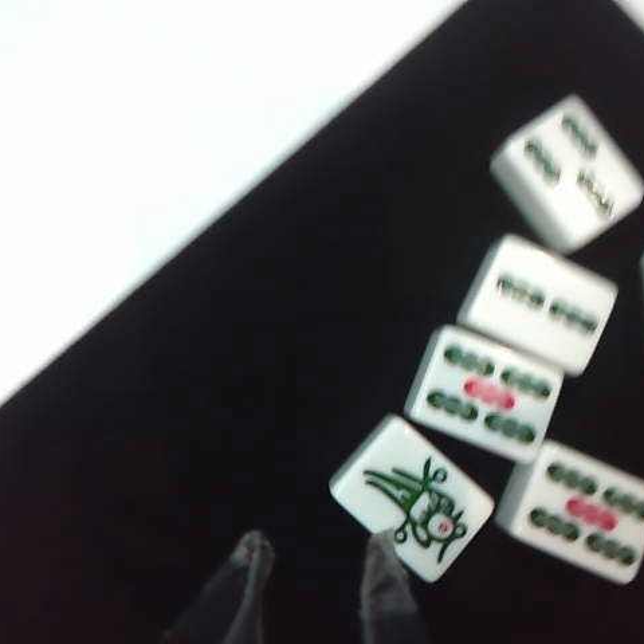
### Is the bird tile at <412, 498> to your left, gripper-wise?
No.

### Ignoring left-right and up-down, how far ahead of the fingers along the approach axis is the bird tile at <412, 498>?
7.7 cm.

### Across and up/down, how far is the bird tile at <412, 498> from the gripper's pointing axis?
2.1 cm to the right / 6.3 cm down.

